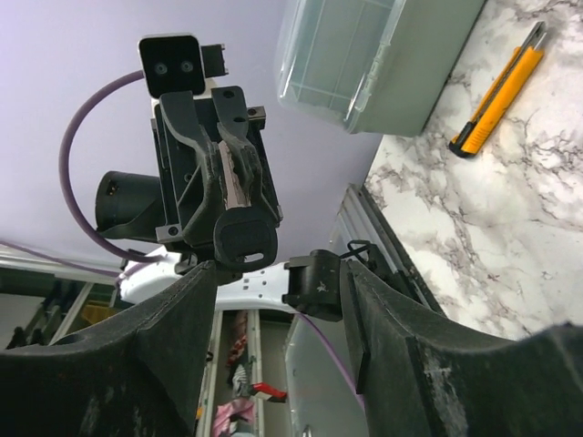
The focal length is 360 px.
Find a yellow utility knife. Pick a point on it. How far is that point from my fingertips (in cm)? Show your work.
Where the fingertips would meet: at (280, 267), depth ≈ 14.9 cm
Yellow utility knife: at (466, 145), depth ≈ 38.7 cm
Forward = object depth − fingertip depth = 38.7 − 14.9 = 23.8 cm
Right of the fingertips ≈ 19.4 cm
Down from the fingertips ≈ -10.2 cm
Total distance = √(forward² + right² + down²) = √(23.8² + 19.4² + (-10.2)²) = 32.4 cm
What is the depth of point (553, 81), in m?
0.314
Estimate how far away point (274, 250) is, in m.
0.151
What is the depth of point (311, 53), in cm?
43.3
